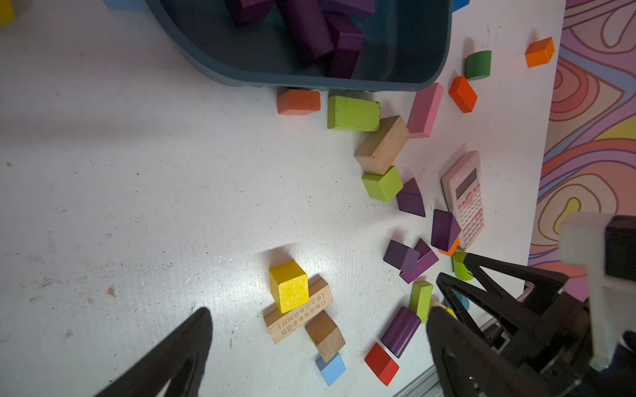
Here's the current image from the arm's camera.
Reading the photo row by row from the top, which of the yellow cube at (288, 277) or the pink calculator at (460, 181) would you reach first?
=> the pink calculator
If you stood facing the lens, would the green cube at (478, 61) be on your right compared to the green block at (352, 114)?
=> no
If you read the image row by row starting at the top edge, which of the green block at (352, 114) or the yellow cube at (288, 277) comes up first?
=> the green block
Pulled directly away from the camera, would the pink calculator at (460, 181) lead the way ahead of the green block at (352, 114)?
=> yes
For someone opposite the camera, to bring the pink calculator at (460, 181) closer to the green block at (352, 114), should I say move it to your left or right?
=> right
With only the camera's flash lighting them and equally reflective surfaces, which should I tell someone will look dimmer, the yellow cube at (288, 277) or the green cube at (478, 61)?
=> the green cube
